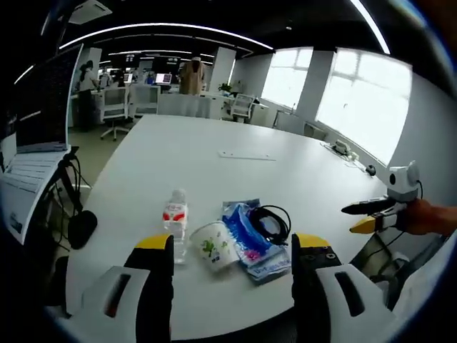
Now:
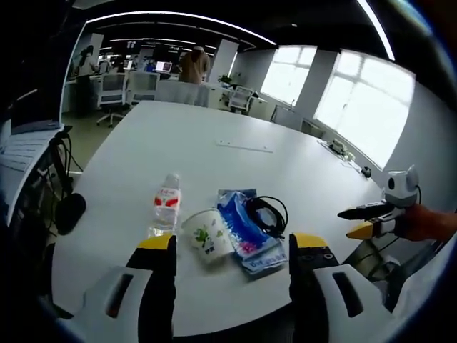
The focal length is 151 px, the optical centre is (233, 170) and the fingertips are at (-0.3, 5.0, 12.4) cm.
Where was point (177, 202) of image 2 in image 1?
[184, 217]
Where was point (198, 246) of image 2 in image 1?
[205, 256]
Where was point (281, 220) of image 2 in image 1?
[285, 227]
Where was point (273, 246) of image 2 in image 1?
[277, 253]
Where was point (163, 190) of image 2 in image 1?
[170, 205]
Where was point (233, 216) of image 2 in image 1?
[237, 226]
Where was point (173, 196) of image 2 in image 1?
[180, 211]
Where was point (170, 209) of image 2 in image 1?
[177, 223]
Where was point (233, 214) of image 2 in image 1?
[237, 224]
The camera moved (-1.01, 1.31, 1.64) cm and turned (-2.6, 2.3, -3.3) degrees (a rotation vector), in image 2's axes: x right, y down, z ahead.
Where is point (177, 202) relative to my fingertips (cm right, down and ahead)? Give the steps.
In image 1: (184, 217)
Lens distortion: small
With the camera's turn undone = (184, 217) rotated by (2.6, -2.3, 3.3) degrees = (175, 207)
Disparity in y = 207 - 202 = 5 px, too small to triangulate
Estimated depth ≈ 24.7 cm
Right of the camera ≈ -9.7 cm
Down from the camera ≈ 5.7 cm
From the fingertips = (right, down, depth) - fingertips = (-9.7, 5.7, 24.7) - (-0.3, 5.0, 12.4) = (-9.4, 0.7, 12.3) cm
Between the fingers? no
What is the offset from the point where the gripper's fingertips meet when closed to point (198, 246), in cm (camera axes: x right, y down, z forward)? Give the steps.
In image 1: (205, 256)
Lens distortion: too large to triangulate
Estimated depth ≈ 21.1 cm
Right of the camera ≈ -5.5 cm
Down from the camera ≈ 11.8 cm
From the fingertips = (right, down, depth) - fingertips = (-5.5, 11.8, 21.1) - (-0.3, 5.0, 12.4) = (-5.2, 6.8, 8.7) cm
Between the fingers? no
